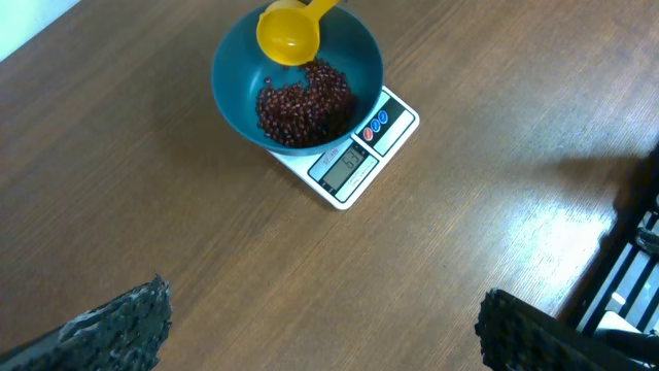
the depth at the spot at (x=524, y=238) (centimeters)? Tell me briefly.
The spot at (x=524, y=238) sits about 38.7 cm away.
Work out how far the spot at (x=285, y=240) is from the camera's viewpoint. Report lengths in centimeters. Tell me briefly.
Approximately 38.4 cm.
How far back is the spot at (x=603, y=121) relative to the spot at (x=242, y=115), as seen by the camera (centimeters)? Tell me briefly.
I'd say 5.8 cm.
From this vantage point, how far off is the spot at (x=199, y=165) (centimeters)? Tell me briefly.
I'd say 40.8 cm.
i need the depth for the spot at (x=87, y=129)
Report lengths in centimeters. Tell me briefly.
Roughly 42.0 cm.
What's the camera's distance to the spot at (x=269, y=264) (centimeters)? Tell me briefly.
Roughly 37.7 cm from the viewpoint.
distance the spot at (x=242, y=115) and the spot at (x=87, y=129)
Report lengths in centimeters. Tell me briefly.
Around 21.8 cm, point to point.
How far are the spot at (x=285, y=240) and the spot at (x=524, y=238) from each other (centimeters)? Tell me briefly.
~27.8 cm
